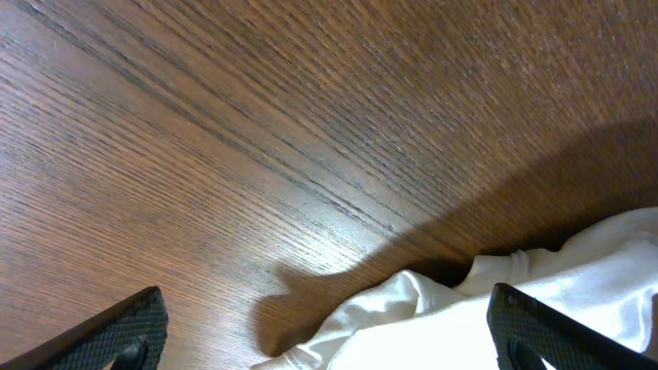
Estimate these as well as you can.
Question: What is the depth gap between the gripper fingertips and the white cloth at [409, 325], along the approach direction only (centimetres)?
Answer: Approximately 2.9 centimetres

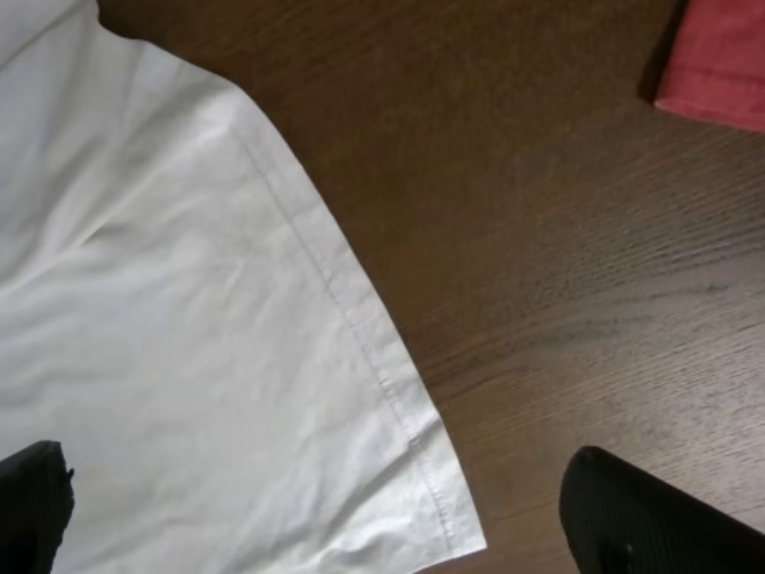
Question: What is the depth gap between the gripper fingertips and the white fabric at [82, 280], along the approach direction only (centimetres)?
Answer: Approximately 18.8 centimetres

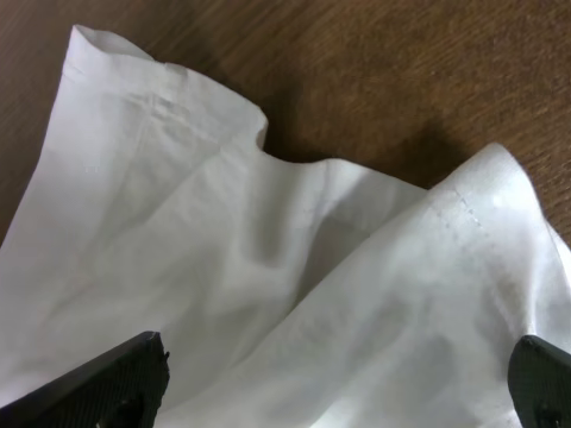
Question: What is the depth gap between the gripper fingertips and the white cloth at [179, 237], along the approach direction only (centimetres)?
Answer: Approximately 6.5 centimetres

